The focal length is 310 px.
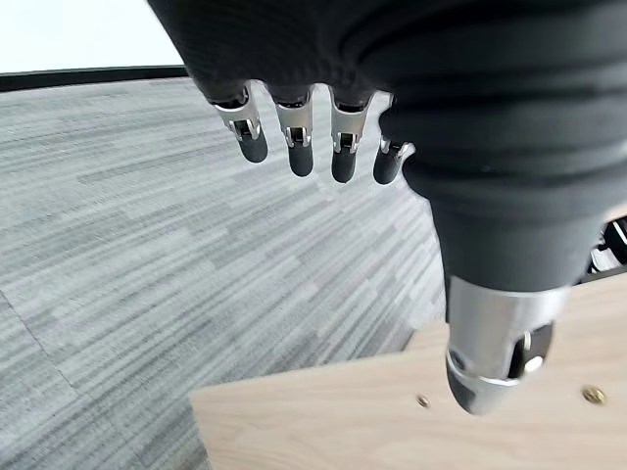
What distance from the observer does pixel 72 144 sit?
71.4cm

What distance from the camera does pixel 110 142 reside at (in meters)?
0.766

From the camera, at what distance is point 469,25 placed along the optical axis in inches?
1.66

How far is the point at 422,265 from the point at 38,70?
1.411 metres

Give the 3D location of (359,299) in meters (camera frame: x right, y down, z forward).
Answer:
(0.139, 0.175, 1.078)

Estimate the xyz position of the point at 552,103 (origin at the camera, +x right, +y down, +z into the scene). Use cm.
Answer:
(3.2, -2.0, 4.2)

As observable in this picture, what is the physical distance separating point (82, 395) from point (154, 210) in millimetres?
426

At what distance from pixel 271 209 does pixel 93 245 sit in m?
0.487

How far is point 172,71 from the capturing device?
37.46 inches

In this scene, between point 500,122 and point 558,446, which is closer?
point 500,122

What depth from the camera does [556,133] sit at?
0.143 feet

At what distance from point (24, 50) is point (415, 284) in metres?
1.372

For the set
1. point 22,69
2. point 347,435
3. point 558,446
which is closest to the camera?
point 558,446

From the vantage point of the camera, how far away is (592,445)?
0.414 ft

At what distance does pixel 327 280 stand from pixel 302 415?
0.721m

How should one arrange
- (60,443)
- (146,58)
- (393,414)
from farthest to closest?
(146,58)
(60,443)
(393,414)

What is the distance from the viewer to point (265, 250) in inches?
36.14

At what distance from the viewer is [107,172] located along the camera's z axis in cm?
73.7

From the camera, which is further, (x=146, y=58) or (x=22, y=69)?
(x=146, y=58)

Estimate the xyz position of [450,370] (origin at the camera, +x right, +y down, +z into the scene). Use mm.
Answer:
(34, 32, 80)

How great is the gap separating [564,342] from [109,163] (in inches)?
35.84

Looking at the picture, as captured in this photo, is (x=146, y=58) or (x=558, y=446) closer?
(x=558, y=446)

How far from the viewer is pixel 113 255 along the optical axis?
26.71 inches
